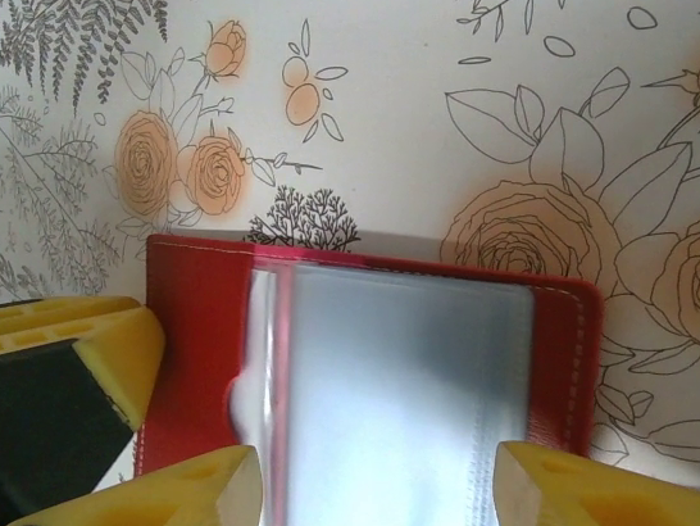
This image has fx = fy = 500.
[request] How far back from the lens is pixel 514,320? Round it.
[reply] 11 cm.
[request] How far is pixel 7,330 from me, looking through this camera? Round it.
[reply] 17 cm.
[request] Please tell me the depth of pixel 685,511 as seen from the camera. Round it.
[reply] 6 cm.
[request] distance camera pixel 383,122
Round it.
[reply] 13 cm.
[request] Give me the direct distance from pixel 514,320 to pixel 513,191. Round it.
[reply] 3 cm.
